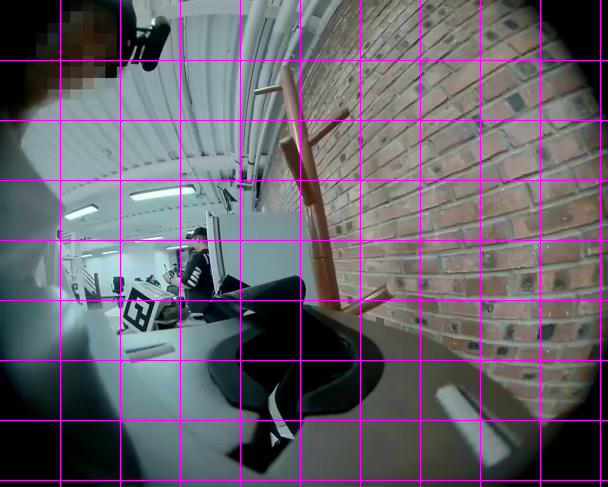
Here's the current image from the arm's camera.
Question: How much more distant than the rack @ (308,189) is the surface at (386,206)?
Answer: about 241 mm

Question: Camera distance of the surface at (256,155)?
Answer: about 1548 mm

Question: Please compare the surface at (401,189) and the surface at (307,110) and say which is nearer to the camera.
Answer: the surface at (401,189)

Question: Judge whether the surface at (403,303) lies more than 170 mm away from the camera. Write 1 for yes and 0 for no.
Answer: 1

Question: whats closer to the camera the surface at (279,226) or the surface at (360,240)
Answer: the surface at (360,240)

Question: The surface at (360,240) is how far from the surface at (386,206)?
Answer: about 178 mm

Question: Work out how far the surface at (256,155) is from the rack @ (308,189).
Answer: about 1776 mm

